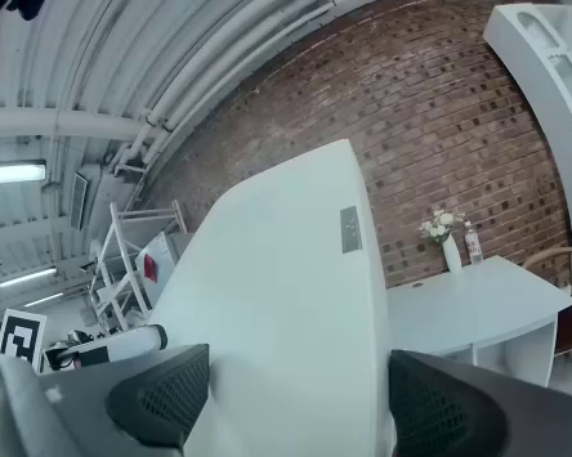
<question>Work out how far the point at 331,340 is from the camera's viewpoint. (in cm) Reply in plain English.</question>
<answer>The depth of the point at 331,340 is 6.8 cm.</answer>
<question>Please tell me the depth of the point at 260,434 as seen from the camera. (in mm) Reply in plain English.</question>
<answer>In camera coordinates, the point at 260,434 has a depth of 51 mm.</answer>
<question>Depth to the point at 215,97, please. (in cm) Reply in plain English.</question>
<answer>The camera is separated from the point at 215,97 by 153.3 cm.</answer>
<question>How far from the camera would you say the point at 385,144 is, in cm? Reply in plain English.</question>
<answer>The depth of the point at 385,144 is 98.9 cm.</answer>
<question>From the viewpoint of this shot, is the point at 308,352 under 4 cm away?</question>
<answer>no</answer>
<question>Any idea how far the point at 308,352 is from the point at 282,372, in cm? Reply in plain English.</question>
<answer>From the point at 308,352 to the point at 282,372 it is 1.4 cm.</answer>
